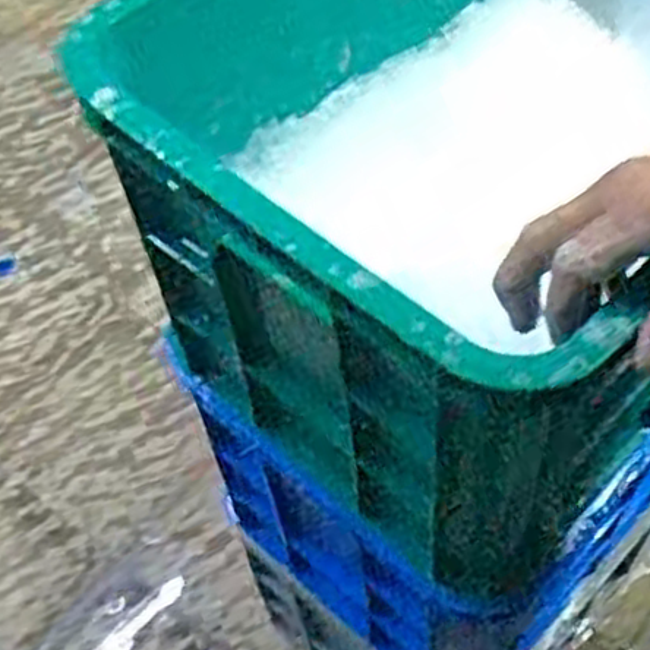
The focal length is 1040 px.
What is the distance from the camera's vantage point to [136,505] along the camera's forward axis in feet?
4.704

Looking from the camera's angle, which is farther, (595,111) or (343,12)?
(595,111)

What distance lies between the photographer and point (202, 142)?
0.736 meters

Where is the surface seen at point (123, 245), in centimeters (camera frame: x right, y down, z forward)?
(-32.3, -12.9, 171.5)

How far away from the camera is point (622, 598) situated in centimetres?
128.8

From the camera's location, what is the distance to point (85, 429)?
4.954 feet

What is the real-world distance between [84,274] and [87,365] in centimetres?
18.6

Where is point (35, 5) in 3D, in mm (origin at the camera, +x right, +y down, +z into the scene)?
(-584, -650, 2179)

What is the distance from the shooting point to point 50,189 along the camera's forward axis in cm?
180.0

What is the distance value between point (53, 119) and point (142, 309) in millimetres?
489

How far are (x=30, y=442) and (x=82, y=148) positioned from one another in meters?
0.600

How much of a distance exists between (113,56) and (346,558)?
0.438 meters

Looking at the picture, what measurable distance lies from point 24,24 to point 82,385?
912 millimetres

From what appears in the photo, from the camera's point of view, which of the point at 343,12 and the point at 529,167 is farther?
the point at 529,167

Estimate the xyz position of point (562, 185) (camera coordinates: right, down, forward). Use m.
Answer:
(0.223, -0.131, 0.961)

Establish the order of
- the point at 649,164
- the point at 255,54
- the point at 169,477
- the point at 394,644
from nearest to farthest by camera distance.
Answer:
the point at 649,164 → the point at 255,54 → the point at 394,644 → the point at 169,477

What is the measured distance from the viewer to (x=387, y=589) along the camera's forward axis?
831 mm

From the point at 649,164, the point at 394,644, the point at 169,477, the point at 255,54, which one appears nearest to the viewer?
the point at 649,164

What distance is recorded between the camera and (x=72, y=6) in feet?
7.512

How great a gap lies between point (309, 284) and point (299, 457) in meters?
0.269

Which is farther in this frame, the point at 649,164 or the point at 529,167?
the point at 529,167

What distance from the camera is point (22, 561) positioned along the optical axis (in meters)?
1.390

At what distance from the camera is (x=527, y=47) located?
89.9 centimetres
